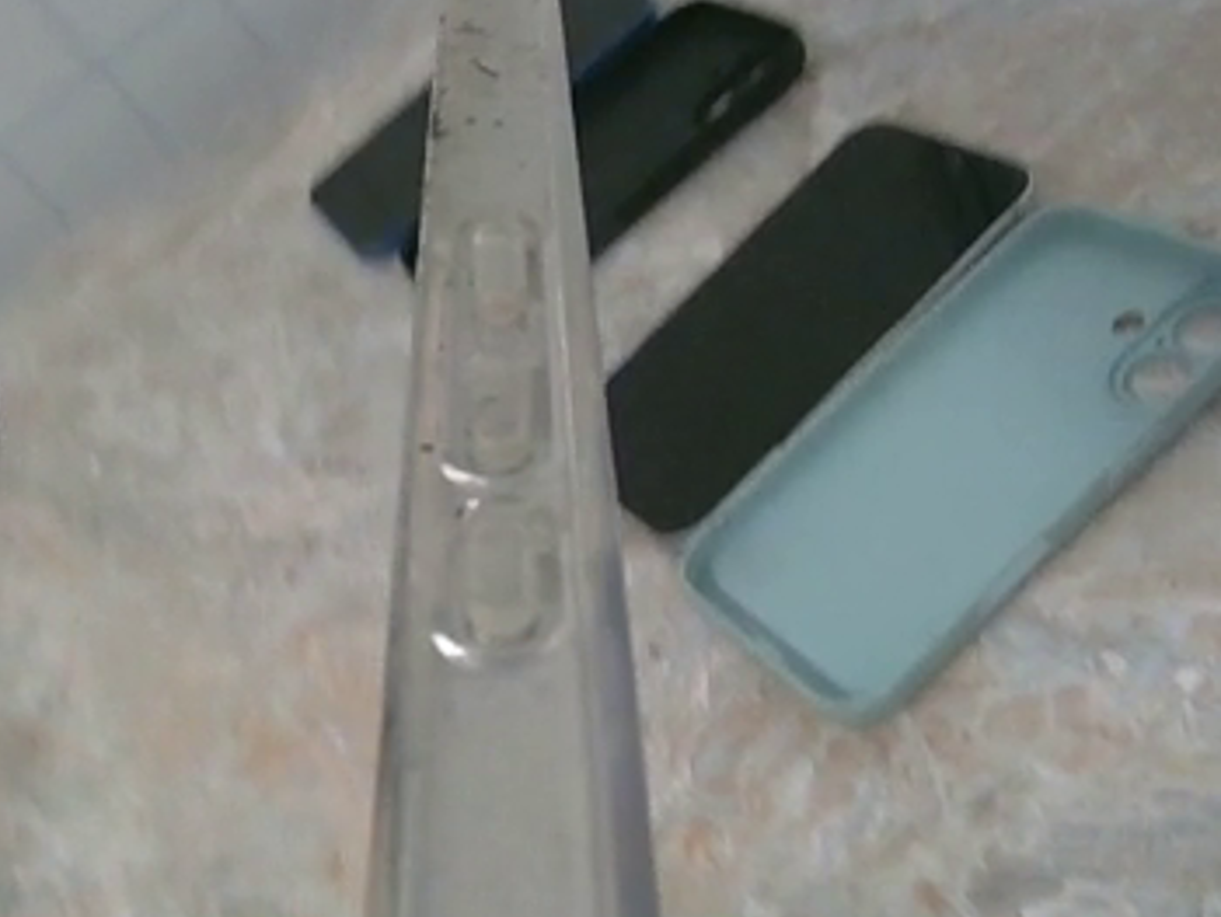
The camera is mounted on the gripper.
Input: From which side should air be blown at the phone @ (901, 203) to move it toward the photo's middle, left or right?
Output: right
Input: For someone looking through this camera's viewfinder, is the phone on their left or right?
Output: right
